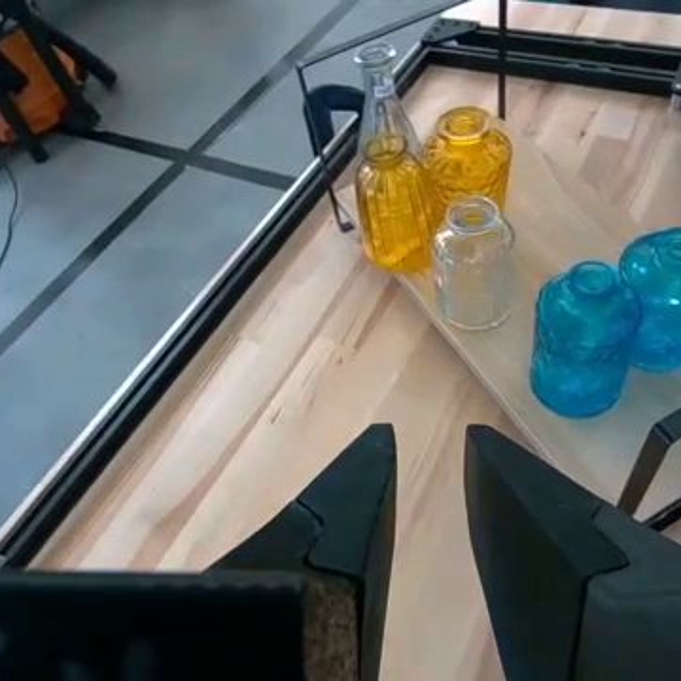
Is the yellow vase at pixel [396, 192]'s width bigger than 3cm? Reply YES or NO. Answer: YES
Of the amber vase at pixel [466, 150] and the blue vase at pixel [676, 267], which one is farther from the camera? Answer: the amber vase
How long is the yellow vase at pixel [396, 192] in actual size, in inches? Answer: 4.3in
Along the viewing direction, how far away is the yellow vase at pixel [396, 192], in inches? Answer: 18.4in
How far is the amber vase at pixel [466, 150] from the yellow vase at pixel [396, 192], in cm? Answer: 6.4cm
